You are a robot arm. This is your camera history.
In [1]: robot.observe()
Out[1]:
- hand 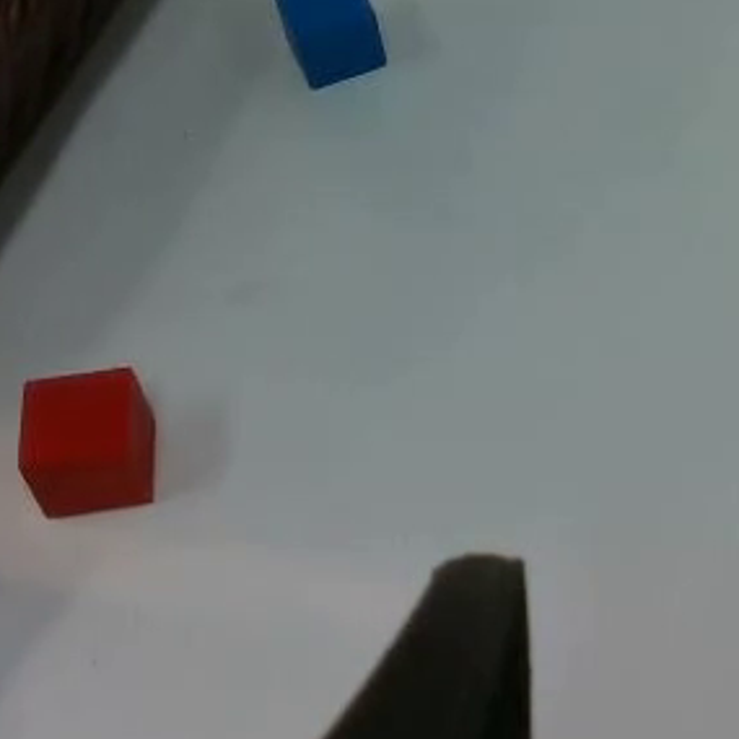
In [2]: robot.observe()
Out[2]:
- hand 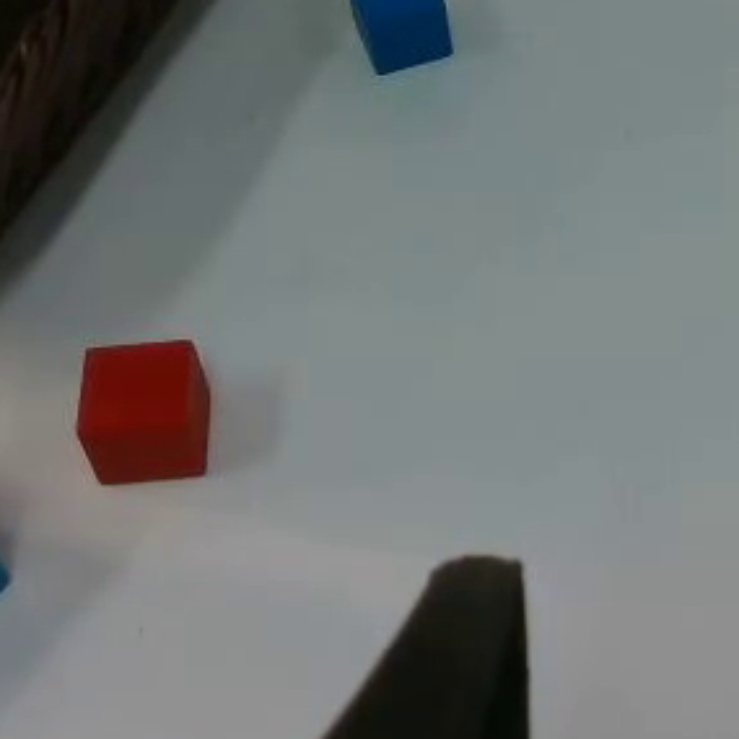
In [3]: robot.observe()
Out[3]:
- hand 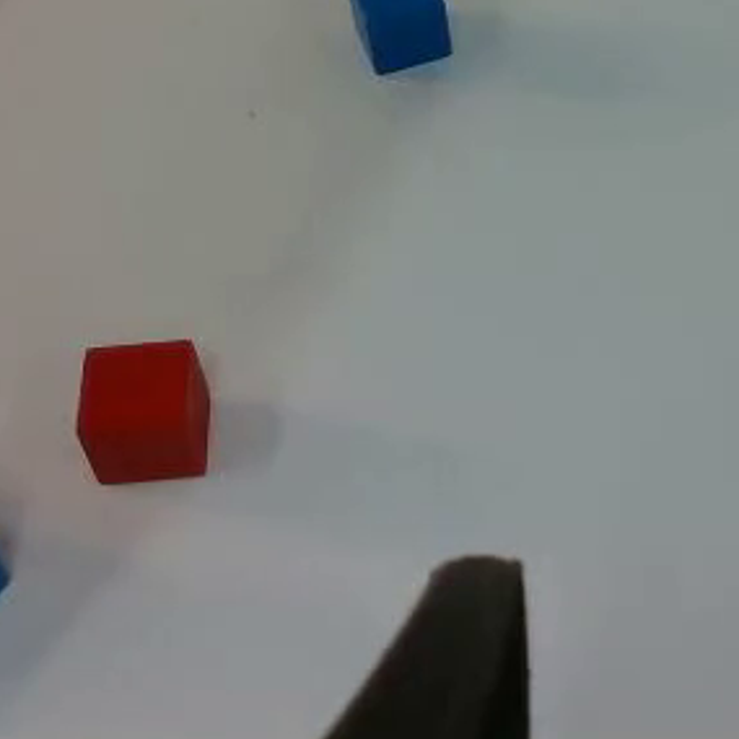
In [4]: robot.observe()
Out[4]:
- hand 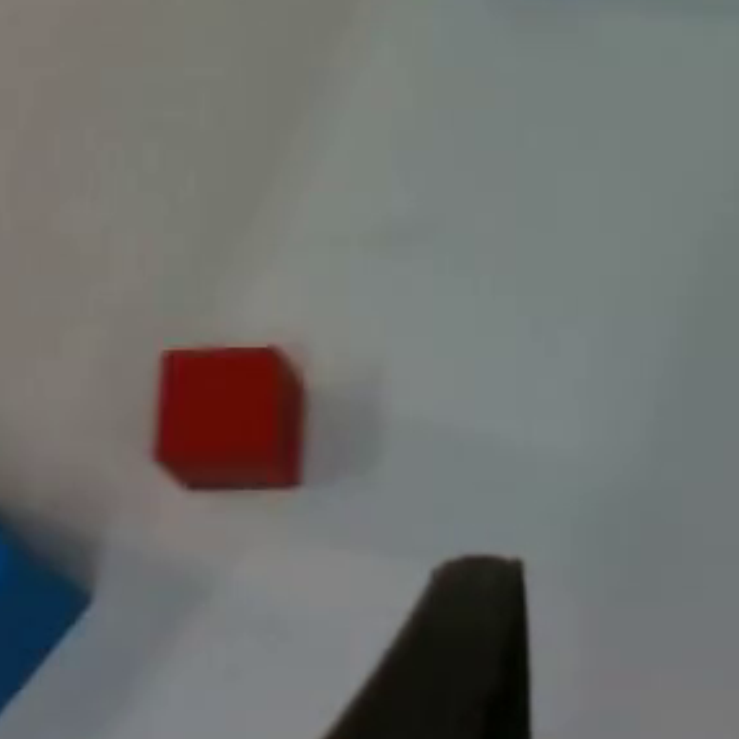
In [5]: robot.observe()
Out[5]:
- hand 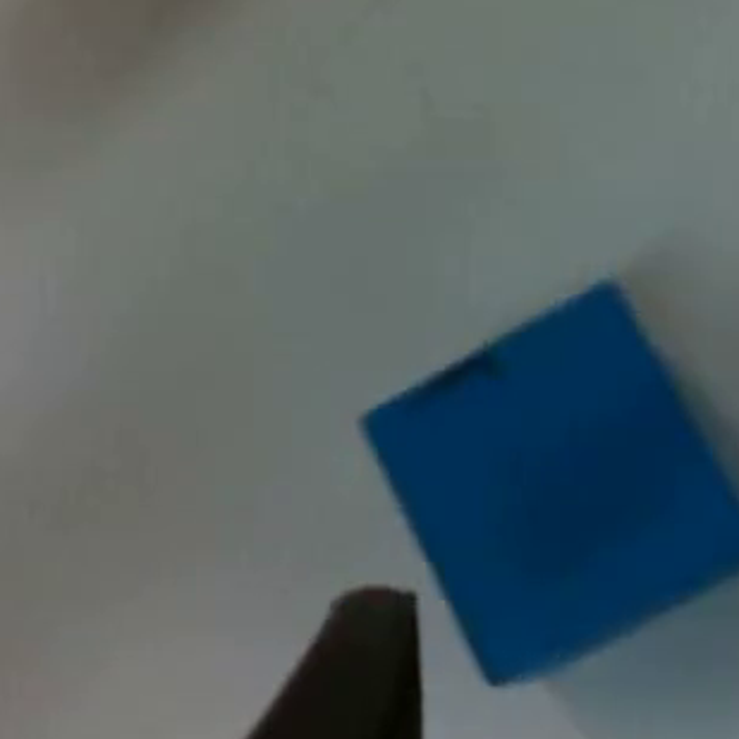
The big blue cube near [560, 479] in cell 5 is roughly 5.0 centimetres across.
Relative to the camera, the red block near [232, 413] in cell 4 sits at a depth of 38.2 centimetres.
